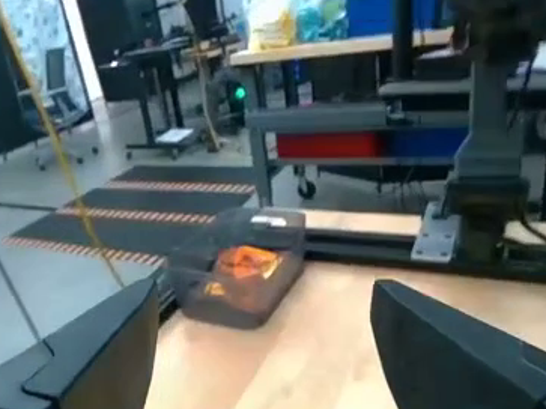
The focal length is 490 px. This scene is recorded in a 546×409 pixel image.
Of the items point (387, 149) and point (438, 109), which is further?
point (387, 149)

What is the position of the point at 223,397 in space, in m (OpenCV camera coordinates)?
(-0.052, 0.202, 0.499)

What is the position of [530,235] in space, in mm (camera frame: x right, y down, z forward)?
(357, 44, 718)

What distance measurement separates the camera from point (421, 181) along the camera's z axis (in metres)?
2.882

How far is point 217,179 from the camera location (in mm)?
3854

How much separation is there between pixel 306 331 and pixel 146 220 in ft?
9.217

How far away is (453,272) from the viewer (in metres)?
0.675

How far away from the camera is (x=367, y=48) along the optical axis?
2.151 metres

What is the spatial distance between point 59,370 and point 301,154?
2.557m

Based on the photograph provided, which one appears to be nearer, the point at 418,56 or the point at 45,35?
the point at 418,56

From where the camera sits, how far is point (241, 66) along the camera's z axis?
2.468 meters

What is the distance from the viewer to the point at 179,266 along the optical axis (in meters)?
0.639

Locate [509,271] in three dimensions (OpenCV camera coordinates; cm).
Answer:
(29.6, 8.5, 64.5)

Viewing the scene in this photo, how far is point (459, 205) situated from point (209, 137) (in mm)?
4360

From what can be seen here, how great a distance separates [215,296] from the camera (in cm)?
60.5

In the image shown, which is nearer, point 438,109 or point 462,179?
point 462,179

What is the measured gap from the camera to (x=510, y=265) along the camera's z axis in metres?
0.649

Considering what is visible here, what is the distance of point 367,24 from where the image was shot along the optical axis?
2254mm

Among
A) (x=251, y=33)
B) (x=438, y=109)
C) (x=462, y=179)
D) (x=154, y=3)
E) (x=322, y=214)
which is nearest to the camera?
(x=462, y=179)

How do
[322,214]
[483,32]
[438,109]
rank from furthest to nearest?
[438,109] > [322,214] > [483,32]

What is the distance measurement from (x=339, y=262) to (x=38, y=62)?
562.8 centimetres

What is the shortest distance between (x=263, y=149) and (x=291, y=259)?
197.1cm

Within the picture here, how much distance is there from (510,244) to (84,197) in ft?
12.084
